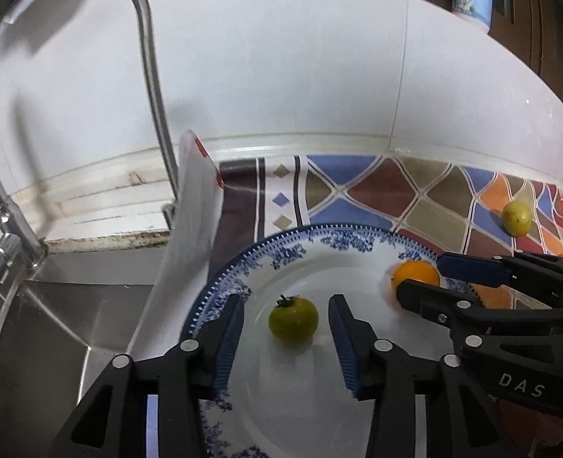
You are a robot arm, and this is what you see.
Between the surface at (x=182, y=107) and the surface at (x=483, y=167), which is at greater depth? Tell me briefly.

The surface at (x=483, y=167) lies farther out.

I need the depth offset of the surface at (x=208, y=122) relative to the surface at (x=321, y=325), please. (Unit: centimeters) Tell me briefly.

The surface at (x=208, y=122) sits 8.3 centimeters further back.

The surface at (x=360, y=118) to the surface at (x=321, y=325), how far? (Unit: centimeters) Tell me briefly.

They're about 21.3 centimeters apart.

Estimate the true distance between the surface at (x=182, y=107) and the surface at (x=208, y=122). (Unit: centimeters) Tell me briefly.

It's about 3.3 centimeters.

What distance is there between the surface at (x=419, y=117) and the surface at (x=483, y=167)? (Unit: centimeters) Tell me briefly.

The distance is about 14.2 centimeters.

